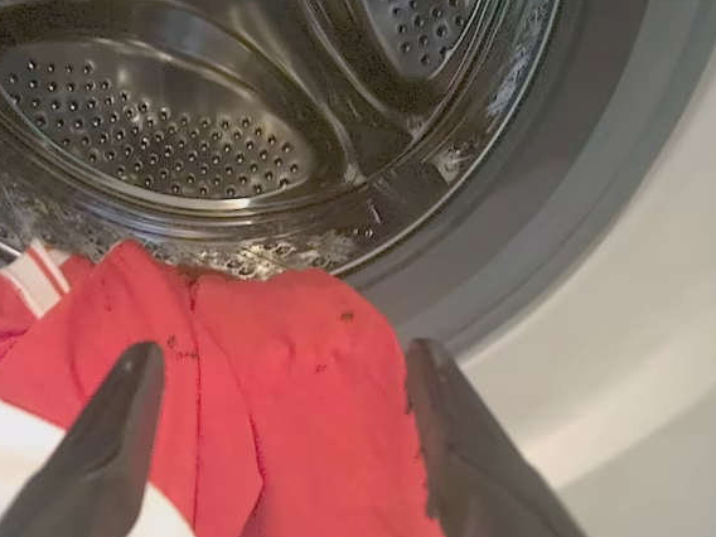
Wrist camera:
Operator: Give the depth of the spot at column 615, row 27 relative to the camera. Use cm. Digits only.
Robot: 19.8
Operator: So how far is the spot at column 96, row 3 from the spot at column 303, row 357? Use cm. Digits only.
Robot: 35.6
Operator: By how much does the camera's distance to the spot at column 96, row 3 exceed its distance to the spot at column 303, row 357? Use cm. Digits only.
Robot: 20.7
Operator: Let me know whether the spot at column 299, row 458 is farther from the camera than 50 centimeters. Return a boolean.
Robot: false
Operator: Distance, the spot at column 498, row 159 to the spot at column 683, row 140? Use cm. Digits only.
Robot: 6.1
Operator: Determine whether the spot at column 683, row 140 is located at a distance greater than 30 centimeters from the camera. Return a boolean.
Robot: false
